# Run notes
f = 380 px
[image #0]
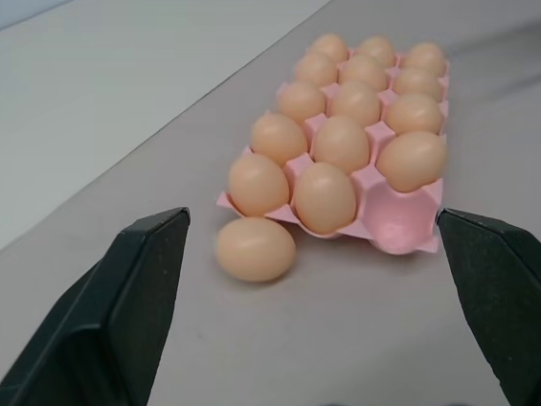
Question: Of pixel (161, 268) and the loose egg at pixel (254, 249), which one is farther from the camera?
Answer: The loose egg at pixel (254, 249)

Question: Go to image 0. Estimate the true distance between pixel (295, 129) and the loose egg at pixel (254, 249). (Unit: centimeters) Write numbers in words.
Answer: Ten centimetres

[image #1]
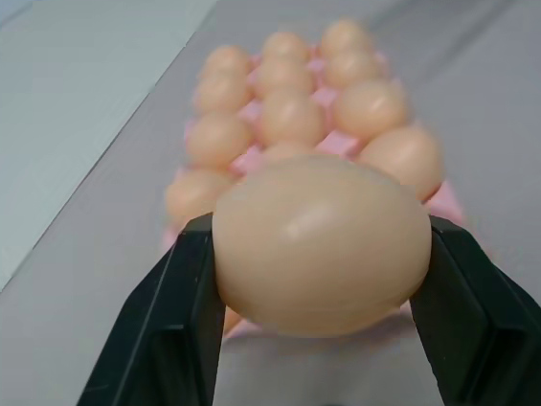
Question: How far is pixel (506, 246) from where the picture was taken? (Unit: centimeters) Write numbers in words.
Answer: Seventeen centimetres

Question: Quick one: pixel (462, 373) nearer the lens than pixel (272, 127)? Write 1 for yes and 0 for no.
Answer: 1

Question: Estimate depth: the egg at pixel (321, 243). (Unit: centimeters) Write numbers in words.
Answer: Seven centimetres

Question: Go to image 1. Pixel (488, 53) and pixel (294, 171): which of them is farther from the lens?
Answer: Pixel (488, 53)

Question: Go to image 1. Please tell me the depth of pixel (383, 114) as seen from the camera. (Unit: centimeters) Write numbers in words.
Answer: Nineteen centimetres

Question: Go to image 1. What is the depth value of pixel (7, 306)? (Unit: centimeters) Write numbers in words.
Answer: Twenty-two centimetres

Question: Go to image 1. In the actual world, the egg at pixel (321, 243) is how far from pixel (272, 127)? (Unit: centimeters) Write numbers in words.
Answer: Fourteen centimetres

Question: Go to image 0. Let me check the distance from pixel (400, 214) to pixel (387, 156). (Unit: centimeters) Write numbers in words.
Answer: Four centimetres

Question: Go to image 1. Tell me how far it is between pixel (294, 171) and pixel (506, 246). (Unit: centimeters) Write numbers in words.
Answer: Fourteen centimetres

